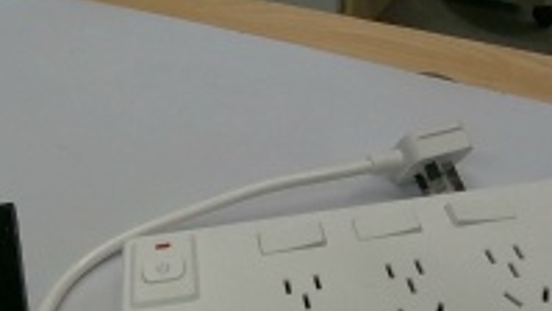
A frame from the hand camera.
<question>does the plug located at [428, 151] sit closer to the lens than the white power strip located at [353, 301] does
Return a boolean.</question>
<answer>false</answer>
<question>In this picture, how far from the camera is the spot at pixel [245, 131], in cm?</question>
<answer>37.9 centimeters</answer>
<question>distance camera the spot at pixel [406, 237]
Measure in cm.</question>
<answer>27.0 centimeters</answer>
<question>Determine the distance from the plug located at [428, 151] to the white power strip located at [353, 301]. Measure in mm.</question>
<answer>98 millimeters</answer>
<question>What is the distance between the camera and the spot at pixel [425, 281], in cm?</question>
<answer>25.0 centimeters</answer>
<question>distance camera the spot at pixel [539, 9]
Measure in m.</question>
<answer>1.768 meters</answer>
